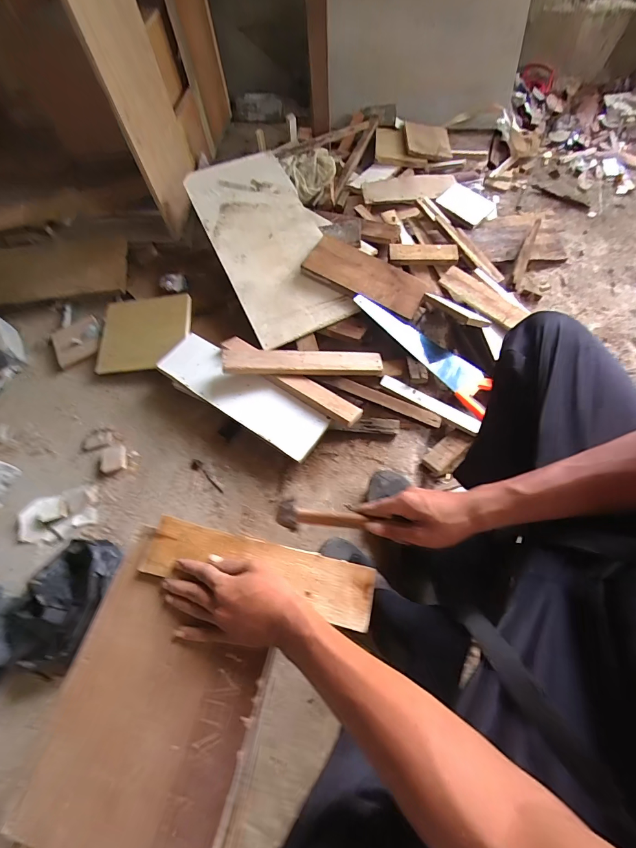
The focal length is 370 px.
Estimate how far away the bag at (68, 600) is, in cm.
65.0
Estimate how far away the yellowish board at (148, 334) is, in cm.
93.6
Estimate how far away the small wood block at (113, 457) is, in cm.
79.7
